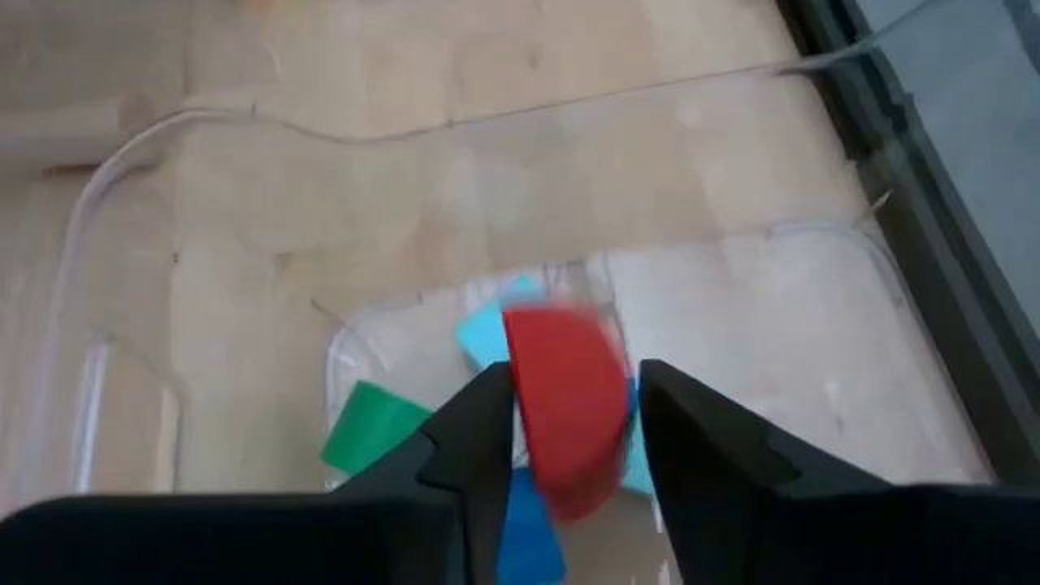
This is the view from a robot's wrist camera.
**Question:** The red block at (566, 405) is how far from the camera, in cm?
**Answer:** 9.7

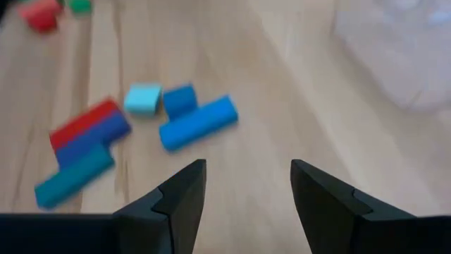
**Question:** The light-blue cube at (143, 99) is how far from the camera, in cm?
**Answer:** 23.8

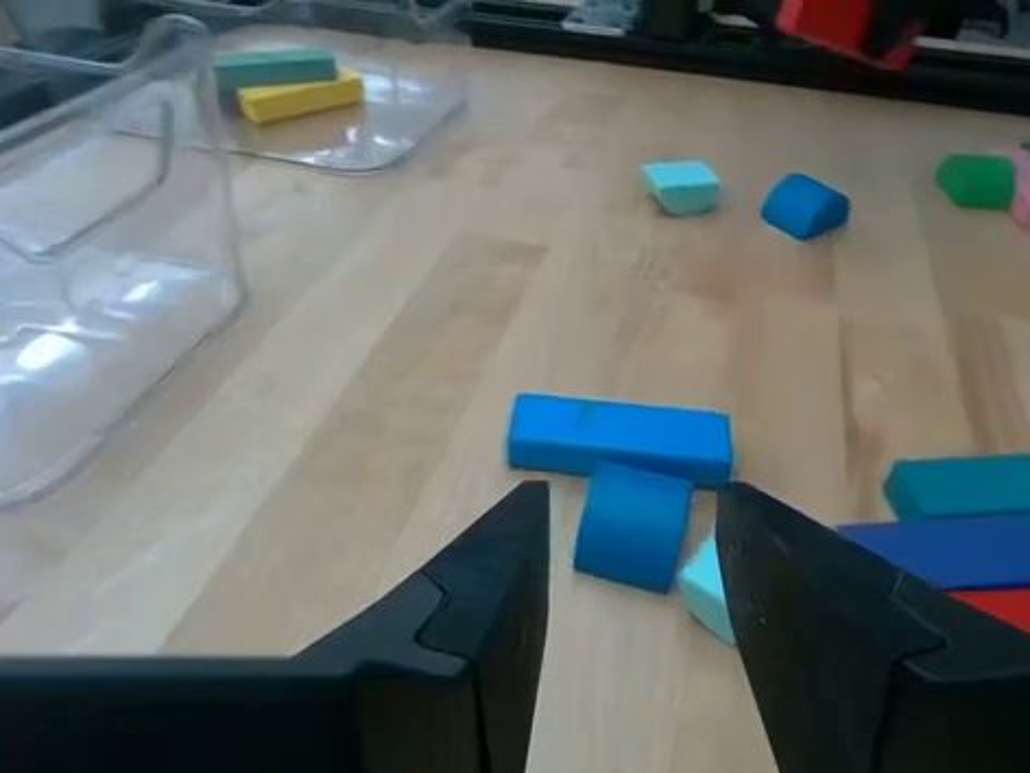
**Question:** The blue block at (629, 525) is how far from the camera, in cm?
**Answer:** 20.6

